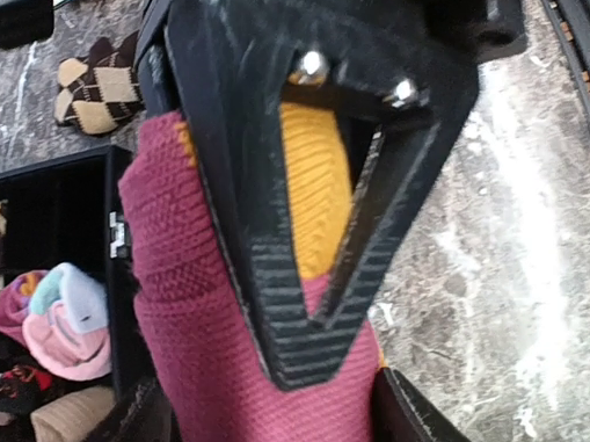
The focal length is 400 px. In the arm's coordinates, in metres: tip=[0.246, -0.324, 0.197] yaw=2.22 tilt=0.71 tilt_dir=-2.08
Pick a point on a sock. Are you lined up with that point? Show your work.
Sock: pixel (234, 414)
Spot straight below the gripper: (272, 394)
Error right in the image ≈ 0.002 m
Error up in the image ≈ 0.004 m
Image right, in the arm's axes = (cos(yaw), sin(yaw)) = (cos(2.22), sin(2.22)) = (-0.605, 0.797)
Image up, in the arm's axes = (-sin(yaw), cos(yaw)) = (-0.797, -0.605)
Move = error right × image right + error up × image up = 0.002 × (-0.605, 0.797) + 0.004 × (-0.797, -0.605) = (-0.004, -0.001) m
New position = tip + move = (0.246, -0.324) + (-0.004, -0.001) = (0.242, -0.325) m
Length of the move = √((-0.004)² + (-0.001)²) = 0.004 m
Lined up (within 0.02 m)? 0.004 < 0.02, so yes
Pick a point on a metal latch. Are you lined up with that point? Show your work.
Metal latch: pixel (118, 234)
Spot straight below the gripper: (272, 394)
Error right in the image ≈ -0.144 m
Error up in the image ≈ 0.055 m
Image right, in the arm's axes = (cos(yaw), sin(yaw)) = (cos(2.22), sin(2.22)) = (-0.605, 0.797)
Image up, in the arm's axes = (-sin(yaw), cos(yaw)) = (-0.797, -0.605)
Move = error right × image right + error up × image up = -0.144 × (-0.605, 0.797) + 0.055 × (-0.797, -0.605) = (0.043, -0.148) m
New position = tip + move = (0.246, -0.324) + (0.043, -0.148) = (0.289, -0.472) m
Length of the move = √(0.043² + (-0.148)²) = 0.154 m
Lined up (within 0.02 m)? 0.154 ≥ 0.02, so no
